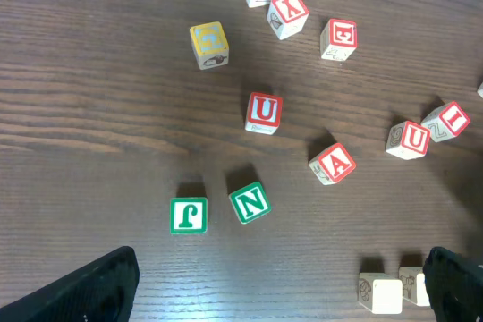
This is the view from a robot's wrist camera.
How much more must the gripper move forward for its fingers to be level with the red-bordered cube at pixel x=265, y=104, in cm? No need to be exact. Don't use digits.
Twenty centimetres.
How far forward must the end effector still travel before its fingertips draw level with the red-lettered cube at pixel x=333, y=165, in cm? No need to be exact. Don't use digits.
Eighteen centimetres.
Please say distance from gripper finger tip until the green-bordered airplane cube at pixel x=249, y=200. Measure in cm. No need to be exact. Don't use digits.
Seventeen centimetres.
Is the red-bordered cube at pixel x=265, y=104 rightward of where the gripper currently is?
No.
